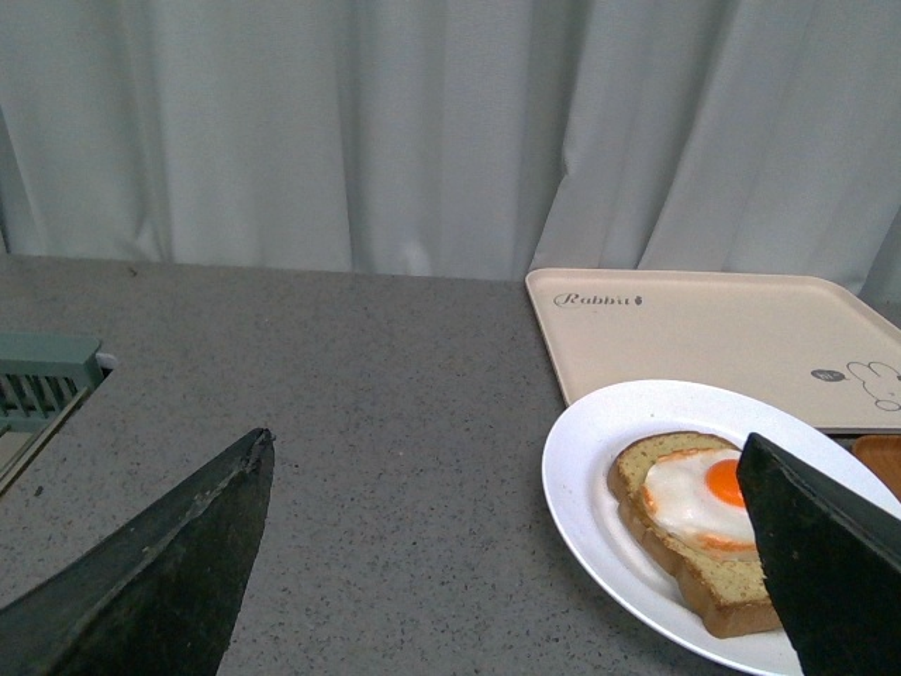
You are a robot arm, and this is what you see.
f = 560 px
Question: How distant is the plate at column 621, row 414 from the gripper fingertips?
Options: 0.346 m | 0.676 m
Answer: 0.346 m

